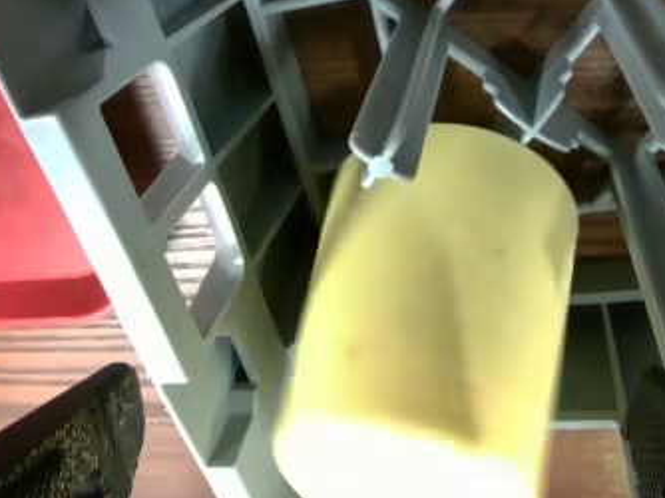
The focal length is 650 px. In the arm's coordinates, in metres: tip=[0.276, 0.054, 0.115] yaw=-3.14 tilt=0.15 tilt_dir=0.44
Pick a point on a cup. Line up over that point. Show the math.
Cup: pixel (441, 303)
Where the gripper would land: (426, 156)
Error right in the image ~ 0.006 m
Error up in the image ~ -0.022 m
Image right, in the arm's axes = (cos(yaw), sin(yaw)) = (cos(-3.14), sin(-3.14)) = (-1.000, -0.002)
Image up, in the arm's axes = (-sin(yaw), cos(yaw)) = (0.002, -1.000)
Move = error right * image right + error up * image up = 0.006 * (-1.000, -0.002) + (-0.022) * (0.002, -1.000) = (-0.006, 0.022) m
New position = tip + move = (0.276, 0.054) + (-0.006, 0.022) = (0.270, 0.076) m
Length of the move = sqrt((-0.006)**2 + 0.022**2) = 0.023 m
Lined up to begin with (within 0.02 m)? 0.023 >= 0.02, so no
